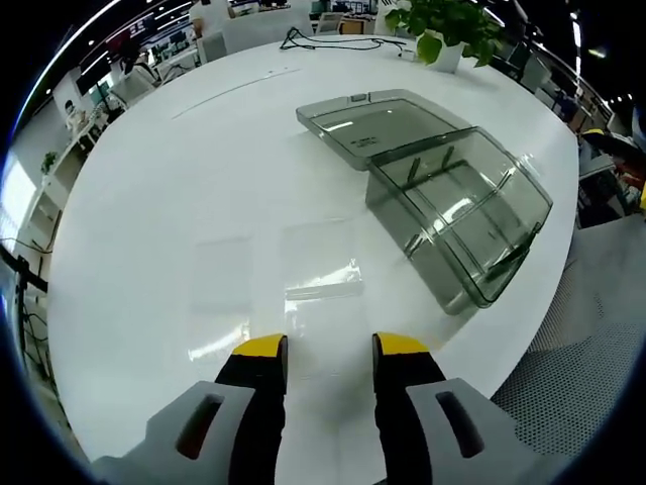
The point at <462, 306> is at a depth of 12.6 centimeters.
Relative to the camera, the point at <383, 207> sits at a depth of 14.4 centimeters.
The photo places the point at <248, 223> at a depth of 16.1 centimeters.
